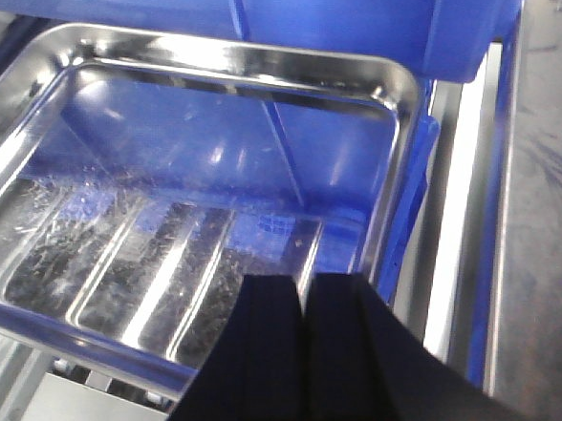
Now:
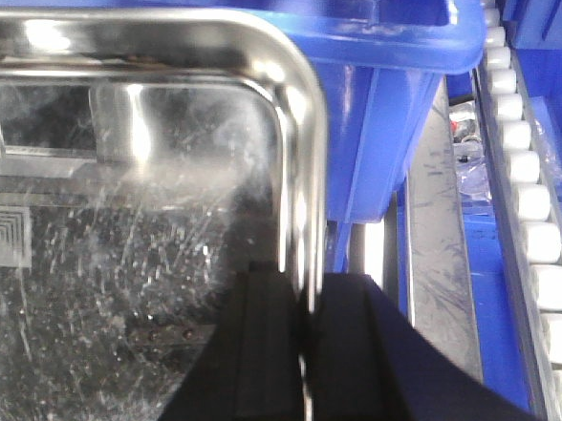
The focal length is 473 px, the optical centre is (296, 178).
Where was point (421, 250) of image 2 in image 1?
[531, 107]
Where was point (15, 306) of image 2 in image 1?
out of view
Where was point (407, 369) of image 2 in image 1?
on the gripper
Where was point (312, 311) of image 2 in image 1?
on the gripper
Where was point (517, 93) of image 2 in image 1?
out of view
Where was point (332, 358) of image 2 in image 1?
on the gripper
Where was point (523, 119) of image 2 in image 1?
out of view
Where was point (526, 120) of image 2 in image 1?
out of view
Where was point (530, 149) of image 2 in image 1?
out of view
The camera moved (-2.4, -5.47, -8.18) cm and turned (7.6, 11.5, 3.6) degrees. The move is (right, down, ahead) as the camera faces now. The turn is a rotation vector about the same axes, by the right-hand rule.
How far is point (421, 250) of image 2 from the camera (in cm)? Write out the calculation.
In image 1: (531, 107)
Lens distortion: small
With the camera's turn undone = (531, 107) rotated by (-7.6, -11.5, -3.6) degrees = (417, 163)
Shift in y = 163 - 250 = -87 px
Pixels from centre = 163 - 178 = -15 px
Depth = (focal length × move down - pixels from centre × move ahead) / shift = (473 × (-5.47) - (-15) × (-8.18)) / (-87) = (-2587.31 - 122.7) / (-87) = -2710.01 / (-87) = 31.1 cm
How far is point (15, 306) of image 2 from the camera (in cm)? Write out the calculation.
In image 1: out of view, so can't triangulate
Depth ≈ 17.8 cm
